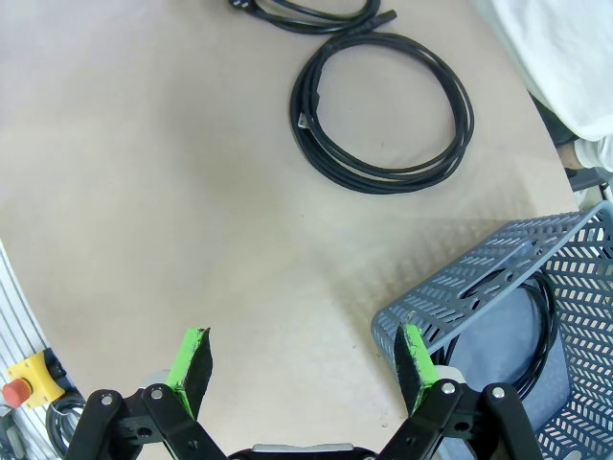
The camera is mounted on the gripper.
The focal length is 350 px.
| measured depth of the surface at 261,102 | 295 mm |
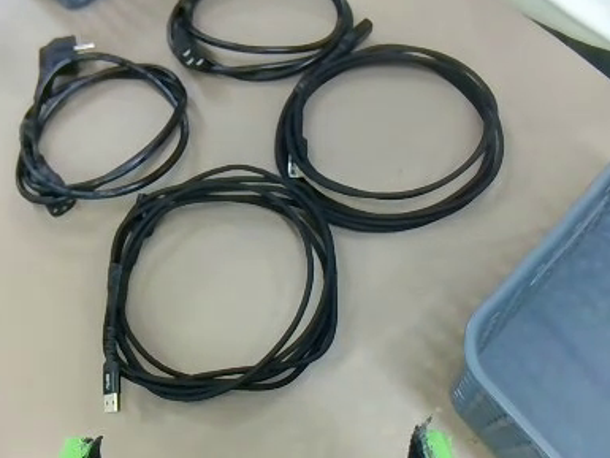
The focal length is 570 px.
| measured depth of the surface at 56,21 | 534 mm |
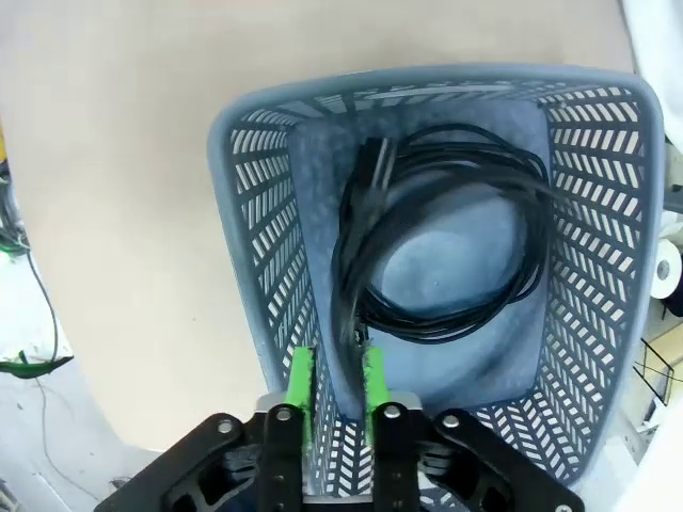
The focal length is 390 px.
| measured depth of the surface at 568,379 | 274 mm |
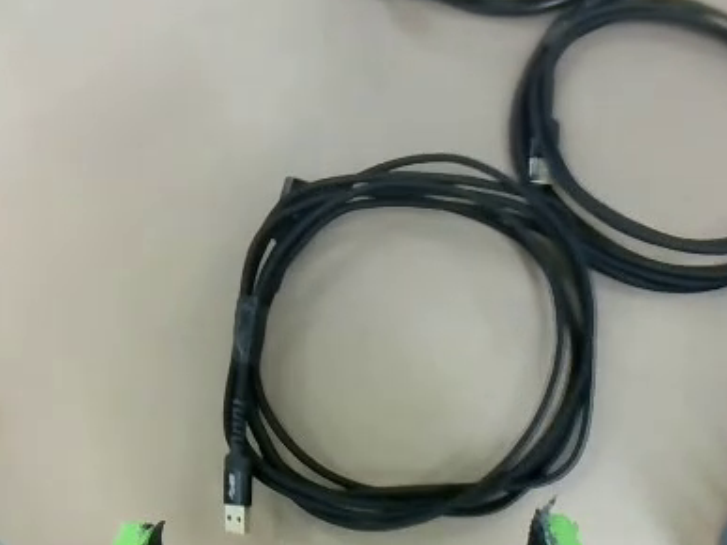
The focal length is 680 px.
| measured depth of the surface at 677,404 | 284 mm |
